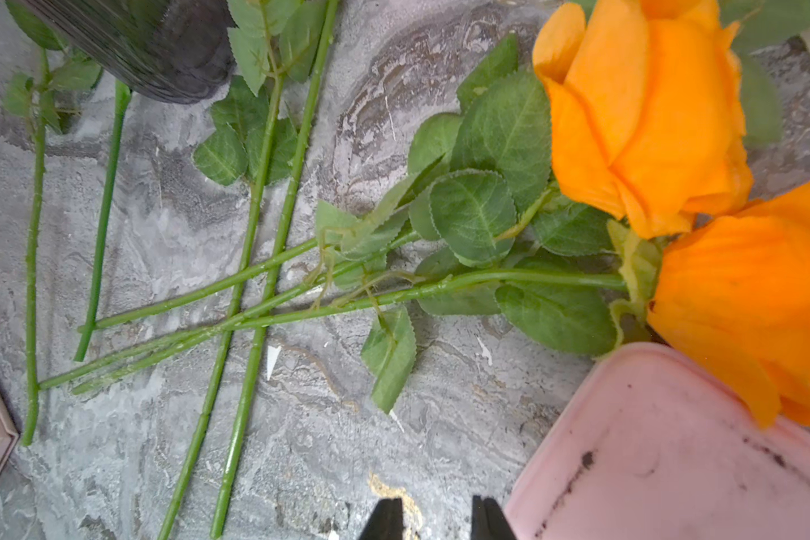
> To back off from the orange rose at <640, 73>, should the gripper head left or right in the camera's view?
left
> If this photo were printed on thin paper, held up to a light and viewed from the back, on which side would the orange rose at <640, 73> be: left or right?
left
